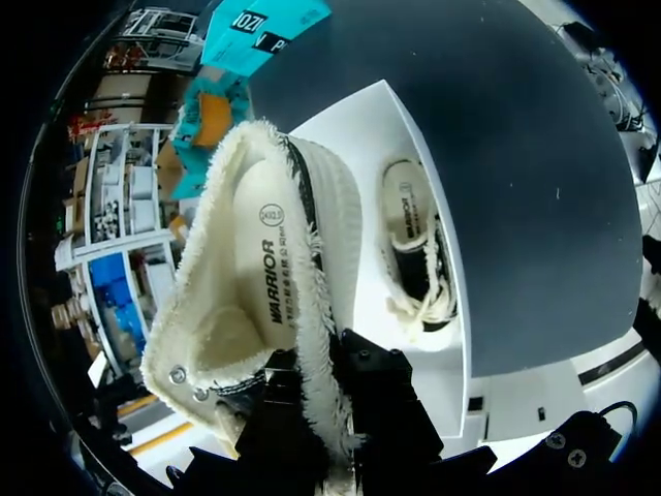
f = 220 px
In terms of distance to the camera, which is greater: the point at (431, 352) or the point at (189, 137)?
The point at (189, 137).
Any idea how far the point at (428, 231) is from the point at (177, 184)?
~1.72 m.
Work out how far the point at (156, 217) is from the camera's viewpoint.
~1.38 m.
